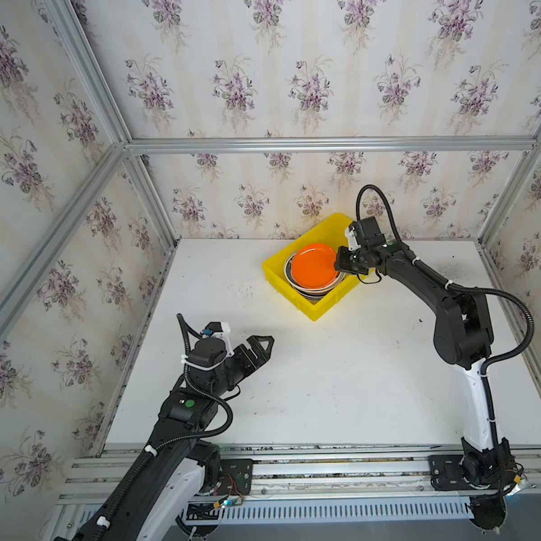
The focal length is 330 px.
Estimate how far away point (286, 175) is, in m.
1.116
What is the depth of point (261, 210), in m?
1.202
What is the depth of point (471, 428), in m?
0.654
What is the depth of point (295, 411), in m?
0.838
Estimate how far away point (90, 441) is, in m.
0.814
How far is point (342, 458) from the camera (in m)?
0.777
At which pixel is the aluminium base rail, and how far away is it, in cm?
(299, 483), 73.8 cm
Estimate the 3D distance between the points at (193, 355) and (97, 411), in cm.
47.0
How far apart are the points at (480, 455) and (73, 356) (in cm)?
91.9
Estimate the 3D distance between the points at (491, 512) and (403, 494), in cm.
19.3
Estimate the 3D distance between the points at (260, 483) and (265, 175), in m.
0.883
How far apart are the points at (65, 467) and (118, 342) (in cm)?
31.4
